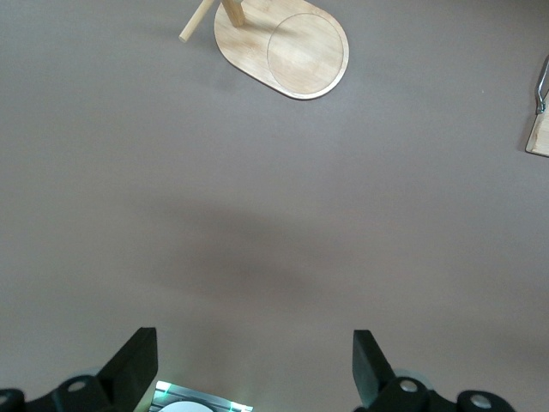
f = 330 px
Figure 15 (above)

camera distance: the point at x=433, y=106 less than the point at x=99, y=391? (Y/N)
N.
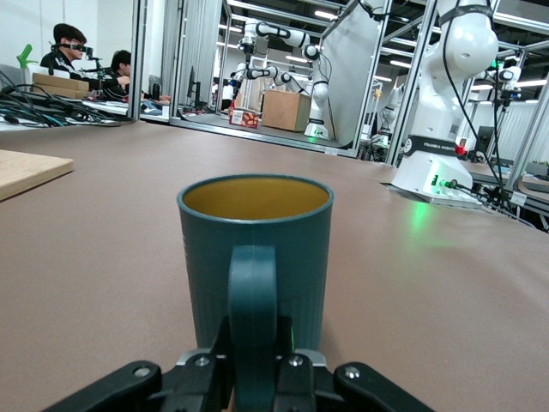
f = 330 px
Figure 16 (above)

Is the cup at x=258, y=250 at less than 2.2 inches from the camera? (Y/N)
N.
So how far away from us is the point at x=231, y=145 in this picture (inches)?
Around 45.8 inches.
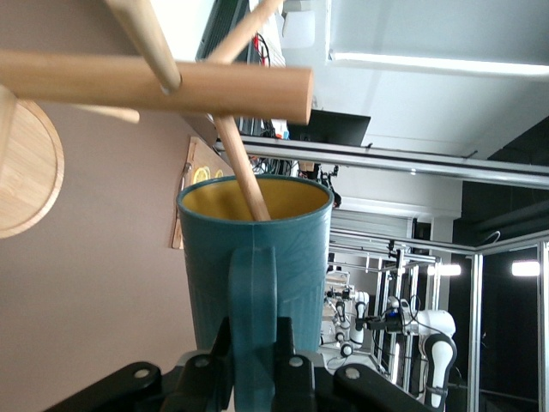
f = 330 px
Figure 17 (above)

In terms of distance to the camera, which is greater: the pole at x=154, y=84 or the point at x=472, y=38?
The point at x=472, y=38.
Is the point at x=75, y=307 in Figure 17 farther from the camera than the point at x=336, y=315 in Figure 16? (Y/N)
Y.
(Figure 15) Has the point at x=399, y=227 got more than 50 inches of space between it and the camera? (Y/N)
N.
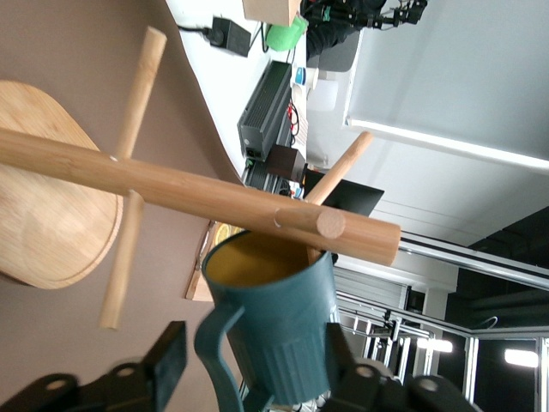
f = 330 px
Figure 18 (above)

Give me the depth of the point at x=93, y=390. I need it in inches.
Around 4.3 inches.
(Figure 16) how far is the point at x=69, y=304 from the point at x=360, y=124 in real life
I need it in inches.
Around 80.6 inches.
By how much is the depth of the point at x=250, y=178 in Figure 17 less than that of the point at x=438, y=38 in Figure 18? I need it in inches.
87.0 inches.
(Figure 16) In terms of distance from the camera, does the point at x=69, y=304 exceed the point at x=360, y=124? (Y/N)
N.
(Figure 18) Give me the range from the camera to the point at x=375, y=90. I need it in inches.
Around 114.7 inches.
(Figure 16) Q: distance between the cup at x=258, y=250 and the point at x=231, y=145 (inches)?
Around 42.0 inches.
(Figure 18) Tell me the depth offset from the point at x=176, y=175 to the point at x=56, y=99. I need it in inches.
Around 3.5 inches.
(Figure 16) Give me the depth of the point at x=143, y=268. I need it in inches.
Around 10.8 inches.
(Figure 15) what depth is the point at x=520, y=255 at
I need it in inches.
Around 22.8 inches.
